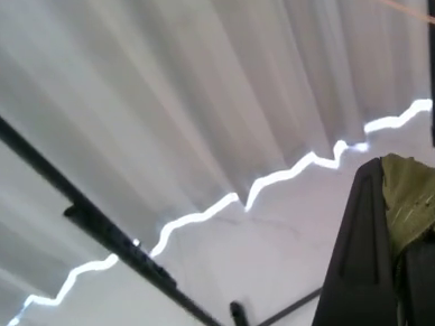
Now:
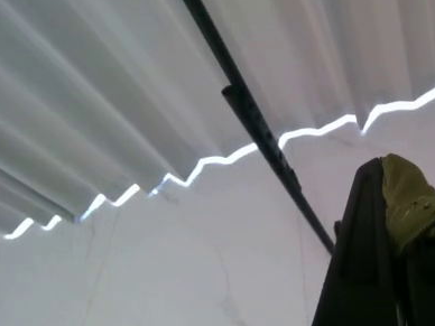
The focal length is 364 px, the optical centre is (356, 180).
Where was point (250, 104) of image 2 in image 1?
[99, 219]
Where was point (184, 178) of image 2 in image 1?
[53, 296]
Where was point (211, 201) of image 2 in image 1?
[89, 315]
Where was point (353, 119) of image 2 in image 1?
[235, 197]
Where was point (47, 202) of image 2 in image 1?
out of view
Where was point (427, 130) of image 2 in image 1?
[307, 194]
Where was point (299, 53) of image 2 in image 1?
[166, 145]
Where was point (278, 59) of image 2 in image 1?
[144, 155]
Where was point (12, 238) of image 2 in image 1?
out of view
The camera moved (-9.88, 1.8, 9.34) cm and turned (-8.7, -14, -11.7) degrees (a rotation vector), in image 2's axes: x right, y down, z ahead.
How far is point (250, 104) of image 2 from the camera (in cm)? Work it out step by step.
In image 1: (99, 219)
Lens distortion: too large to triangulate
Estimated depth: about 59.5 cm
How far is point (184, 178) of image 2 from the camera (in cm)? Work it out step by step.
In image 1: (53, 296)
Lens distortion: too large to triangulate
Estimated depth: about 154.3 cm
